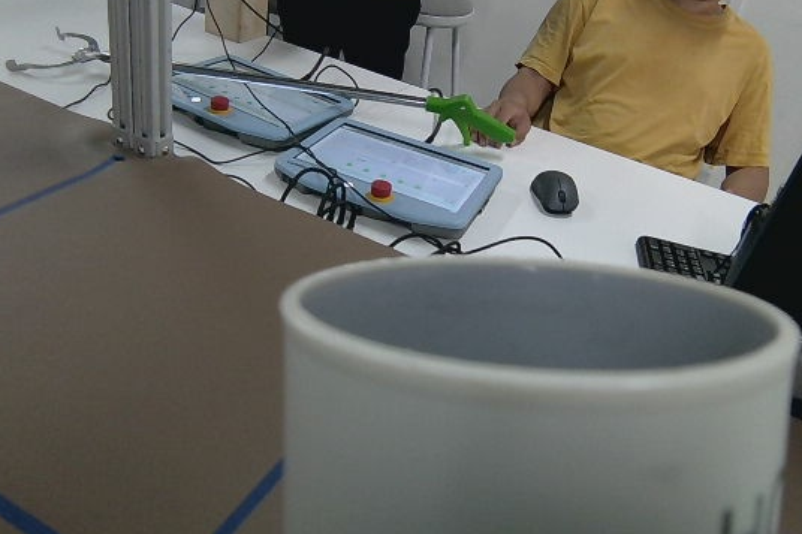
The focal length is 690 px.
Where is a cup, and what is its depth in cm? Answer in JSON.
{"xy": [484, 407], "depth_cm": 9.8}
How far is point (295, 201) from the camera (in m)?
0.972
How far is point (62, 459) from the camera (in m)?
0.454
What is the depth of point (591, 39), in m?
1.515
